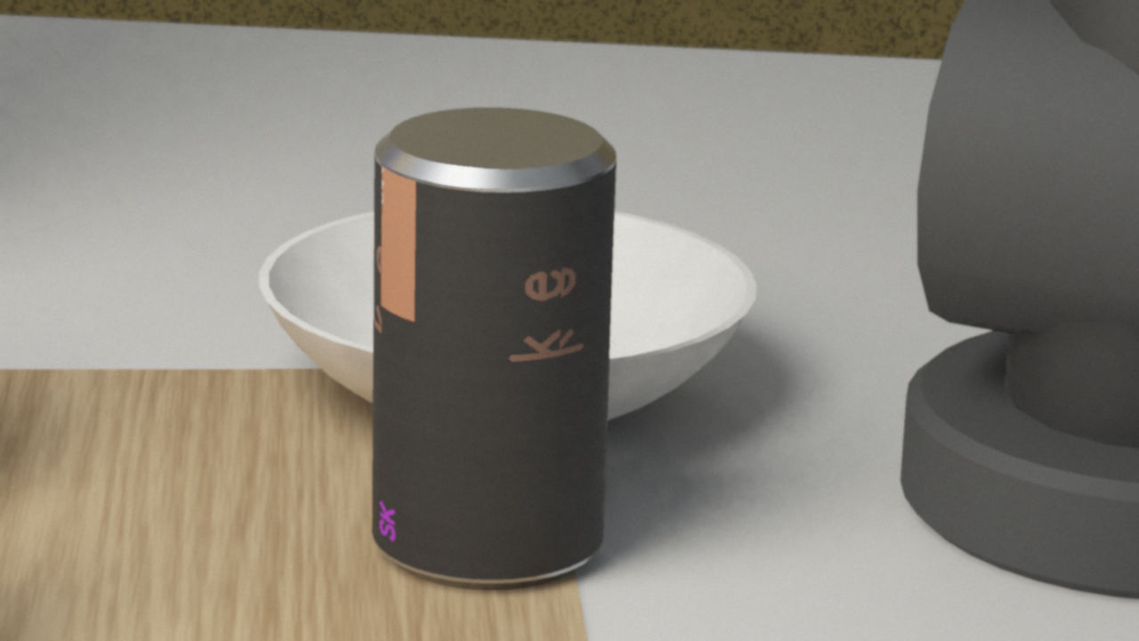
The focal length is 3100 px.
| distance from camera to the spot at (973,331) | 106.6 centimetres. |
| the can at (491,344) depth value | 82.9 centimetres. |
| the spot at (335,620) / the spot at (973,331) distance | 31.5 centimetres. |
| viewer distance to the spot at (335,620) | 83.8 centimetres. |
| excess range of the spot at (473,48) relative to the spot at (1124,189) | 54.8 centimetres. |
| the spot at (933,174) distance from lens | 86.6 centimetres. |
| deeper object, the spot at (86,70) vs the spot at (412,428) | The spot at (86,70). |
